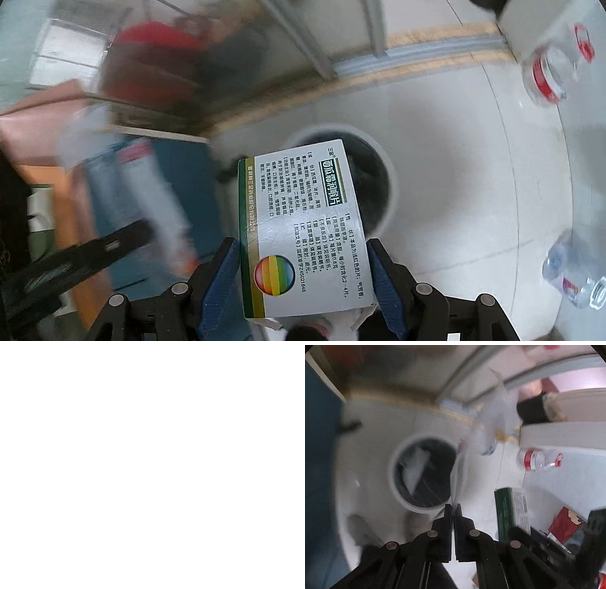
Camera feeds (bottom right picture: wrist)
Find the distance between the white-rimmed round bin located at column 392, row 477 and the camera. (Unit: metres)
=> 0.353
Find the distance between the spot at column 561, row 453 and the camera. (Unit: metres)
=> 0.602
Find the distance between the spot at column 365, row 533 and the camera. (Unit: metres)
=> 0.503
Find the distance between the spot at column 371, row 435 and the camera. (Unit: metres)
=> 0.514
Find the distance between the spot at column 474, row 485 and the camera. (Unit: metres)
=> 0.777
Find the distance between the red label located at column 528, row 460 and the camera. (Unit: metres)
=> 0.791
